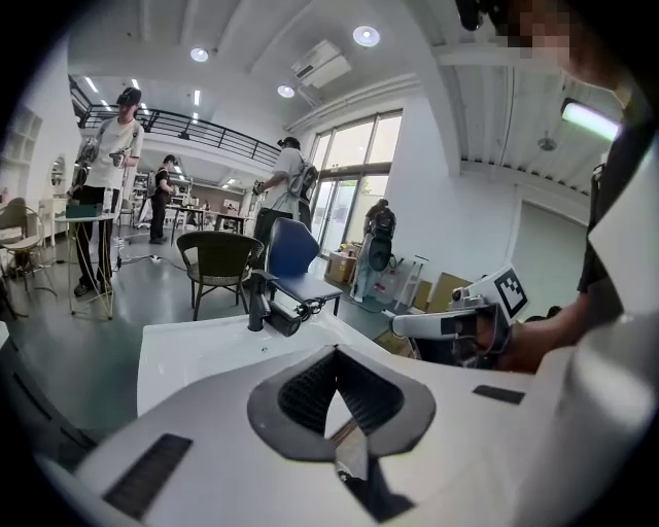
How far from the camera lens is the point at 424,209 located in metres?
2.353

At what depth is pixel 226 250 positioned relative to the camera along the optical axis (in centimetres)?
73.3

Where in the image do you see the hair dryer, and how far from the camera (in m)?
[284, 322], 0.407 m

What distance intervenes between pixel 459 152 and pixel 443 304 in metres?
2.326

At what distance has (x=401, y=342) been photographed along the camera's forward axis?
1.451 meters

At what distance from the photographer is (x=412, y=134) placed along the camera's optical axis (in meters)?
2.388

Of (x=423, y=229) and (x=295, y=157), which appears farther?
(x=423, y=229)

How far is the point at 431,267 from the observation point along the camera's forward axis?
2.287 metres

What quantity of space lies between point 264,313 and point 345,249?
2.807 meters

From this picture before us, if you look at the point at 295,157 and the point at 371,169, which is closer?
the point at 295,157

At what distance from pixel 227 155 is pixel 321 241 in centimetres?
444.6

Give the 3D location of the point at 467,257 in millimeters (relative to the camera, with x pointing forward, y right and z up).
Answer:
(1923, 2075, 96)

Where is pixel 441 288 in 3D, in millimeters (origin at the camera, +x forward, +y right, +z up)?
(2159, 1739, -392)

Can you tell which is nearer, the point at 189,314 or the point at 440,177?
the point at 189,314

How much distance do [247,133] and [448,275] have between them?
7.116 m

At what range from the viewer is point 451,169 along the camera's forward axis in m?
1.879

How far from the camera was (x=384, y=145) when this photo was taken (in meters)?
3.148

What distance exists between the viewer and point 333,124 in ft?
13.632
